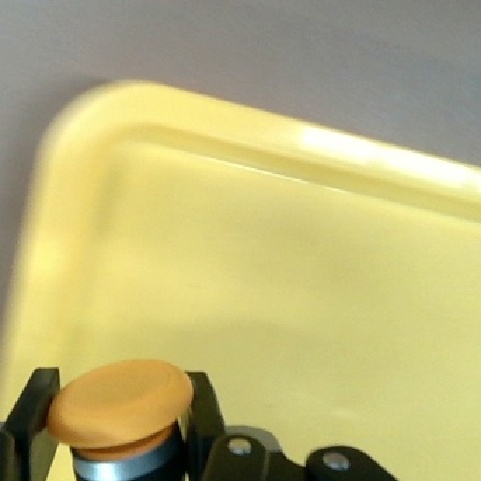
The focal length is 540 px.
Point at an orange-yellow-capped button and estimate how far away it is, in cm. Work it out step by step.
Position in the image: (121, 419)
Opposite edges: (48, 418), (192, 398)
Size in the image = sqrt((192 - 48)^2 + (418 - 398)^2) = 145 px
True size ≈ 3.7 cm
Distance = focal length * true size / size in the image = 540 * 3.7 / 145 = 13.8 cm
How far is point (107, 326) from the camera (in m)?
0.244
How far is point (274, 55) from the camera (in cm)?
22.8
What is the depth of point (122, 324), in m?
0.244
